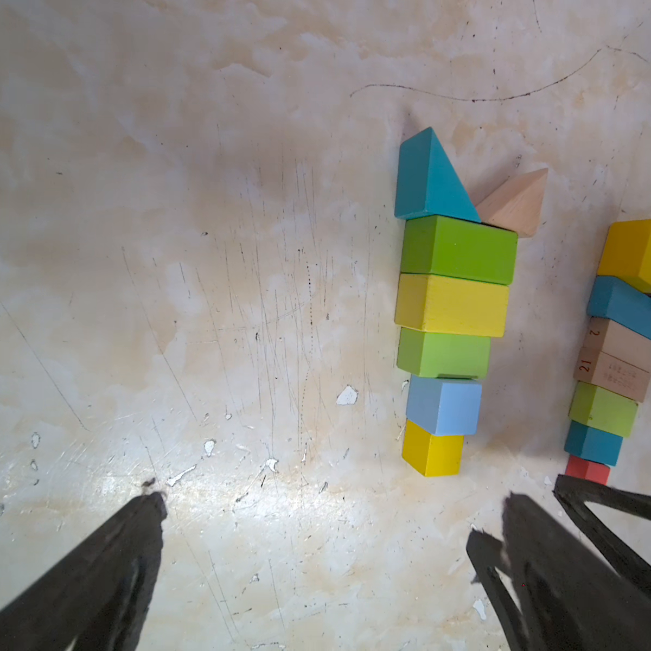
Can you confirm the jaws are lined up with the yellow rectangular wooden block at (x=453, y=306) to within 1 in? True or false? False
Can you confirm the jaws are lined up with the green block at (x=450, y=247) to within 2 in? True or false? False
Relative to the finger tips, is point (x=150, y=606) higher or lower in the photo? In the photo, point (x=150, y=606) appears lower than the finger tips.
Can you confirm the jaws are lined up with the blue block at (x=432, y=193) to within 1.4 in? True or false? False
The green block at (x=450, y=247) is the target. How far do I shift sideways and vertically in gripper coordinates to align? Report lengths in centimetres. Move 6.8 cm to the right and 2.8 cm up.
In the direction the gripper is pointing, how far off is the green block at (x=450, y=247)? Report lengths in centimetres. 13.0 cm more.
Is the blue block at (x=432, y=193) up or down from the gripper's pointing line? For pointing at the blue block at (x=432, y=193), the required vertical shift in the gripper's frame is up.
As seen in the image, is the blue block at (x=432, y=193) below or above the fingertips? The blue block at (x=432, y=193) appears above the fingertips in the image.
